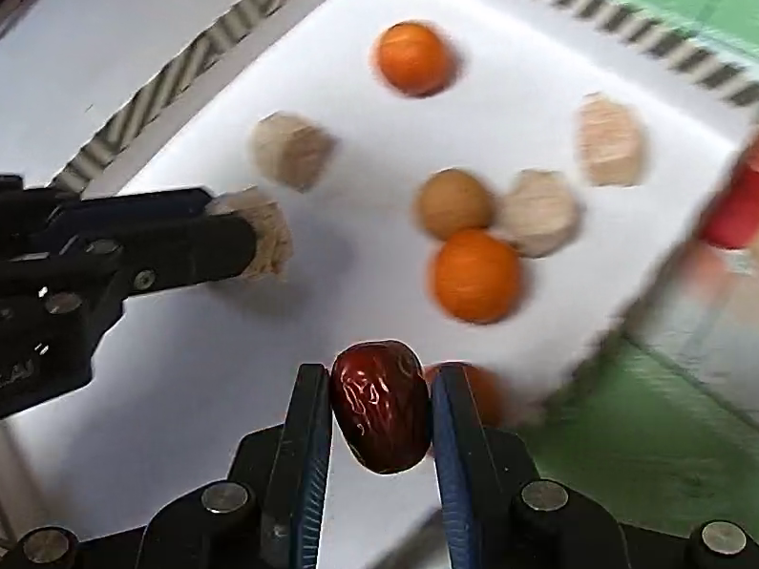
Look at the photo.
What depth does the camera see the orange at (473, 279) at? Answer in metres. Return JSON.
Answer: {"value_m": 0.18}
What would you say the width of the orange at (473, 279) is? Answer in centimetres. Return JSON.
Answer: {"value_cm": 3}
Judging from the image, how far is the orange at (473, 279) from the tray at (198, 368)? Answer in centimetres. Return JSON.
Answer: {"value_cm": 12}
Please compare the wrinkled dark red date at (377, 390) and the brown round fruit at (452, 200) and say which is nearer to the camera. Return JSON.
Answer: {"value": "wrinkled dark red date"}
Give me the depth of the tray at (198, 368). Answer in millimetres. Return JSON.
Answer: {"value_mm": 227}
